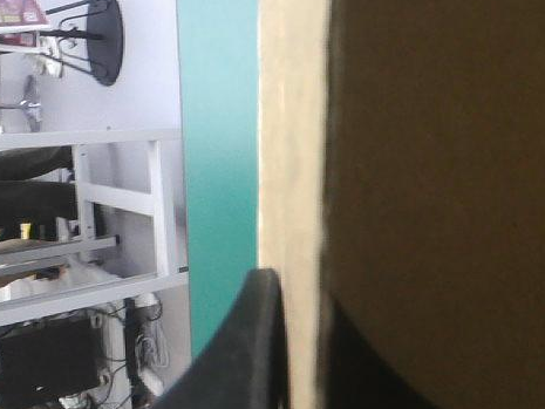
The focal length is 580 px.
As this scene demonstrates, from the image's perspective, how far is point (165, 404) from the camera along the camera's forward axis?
0.245 ft

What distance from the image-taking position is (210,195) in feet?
1.753

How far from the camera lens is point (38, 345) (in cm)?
349.5

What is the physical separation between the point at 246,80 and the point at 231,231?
0.436 ft

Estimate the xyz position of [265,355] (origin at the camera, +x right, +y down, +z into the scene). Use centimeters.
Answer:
(-0.1, 2.2, 8.6)

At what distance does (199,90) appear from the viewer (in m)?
0.531

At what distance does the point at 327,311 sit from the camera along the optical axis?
0.085 m

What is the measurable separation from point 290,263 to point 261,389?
3.1 centimetres

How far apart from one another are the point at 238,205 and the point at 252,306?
0.395m

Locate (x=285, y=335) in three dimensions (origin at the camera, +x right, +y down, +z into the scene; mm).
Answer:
(2, 24, 108)

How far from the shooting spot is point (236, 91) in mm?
477

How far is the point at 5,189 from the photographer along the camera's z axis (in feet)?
9.866

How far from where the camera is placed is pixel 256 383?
0.079 meters

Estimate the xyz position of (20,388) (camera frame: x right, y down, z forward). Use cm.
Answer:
(-143.2, 104.1, 344.6)

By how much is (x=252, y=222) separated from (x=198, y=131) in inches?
4.55

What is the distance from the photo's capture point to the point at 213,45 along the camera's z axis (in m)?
0.499

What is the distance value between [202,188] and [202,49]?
0.128m
